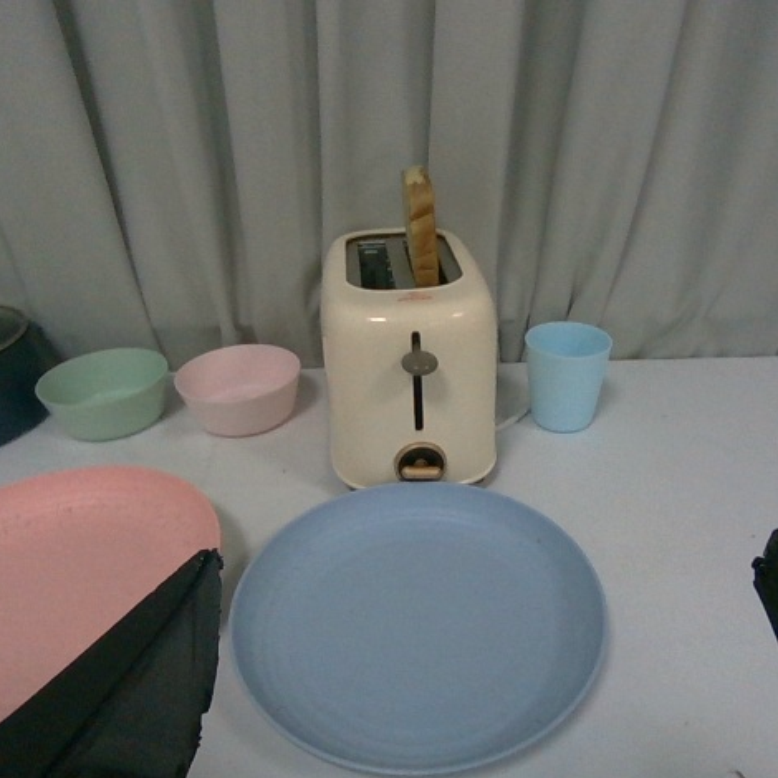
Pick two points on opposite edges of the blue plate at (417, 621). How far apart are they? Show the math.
Physical size ≈ 22.0 cm
Edges: (230, 629), (605, 629)
Size in pixels = 605 - 230 = 375 px
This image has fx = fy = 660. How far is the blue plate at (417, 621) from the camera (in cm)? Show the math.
Distance = focal length × physical size / size in pixels = 660 × 22.0 / 375 = 38.7 cm
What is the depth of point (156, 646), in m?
0.08
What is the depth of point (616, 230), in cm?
62.7
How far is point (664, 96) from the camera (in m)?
0.57
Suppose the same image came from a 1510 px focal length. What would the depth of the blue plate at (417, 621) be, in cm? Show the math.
Distance = focal length × physical size / size in pixels = 1510 × 22.0 / 375 = 88.6 cm
